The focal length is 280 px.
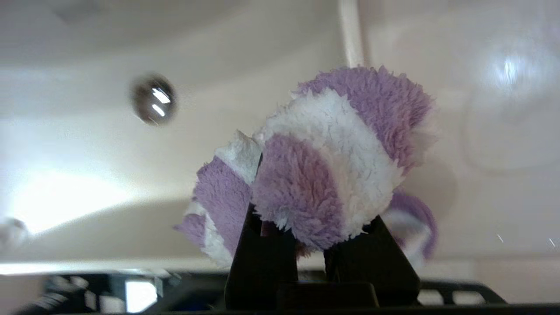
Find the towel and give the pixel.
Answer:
(333, 162)

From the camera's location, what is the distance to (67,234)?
45.9 centimetres

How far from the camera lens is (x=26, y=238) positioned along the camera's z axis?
461mm

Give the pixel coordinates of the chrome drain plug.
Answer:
[153, 99]

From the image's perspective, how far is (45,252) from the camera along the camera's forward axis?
441 millimetres

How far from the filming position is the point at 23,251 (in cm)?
44.4

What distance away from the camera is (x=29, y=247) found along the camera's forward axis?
0.45 metres

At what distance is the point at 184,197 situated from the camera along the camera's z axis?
450mm

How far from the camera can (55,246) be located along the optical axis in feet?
1.46

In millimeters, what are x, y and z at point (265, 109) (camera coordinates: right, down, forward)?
(-21, -64, 368)

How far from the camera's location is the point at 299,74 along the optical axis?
328mm
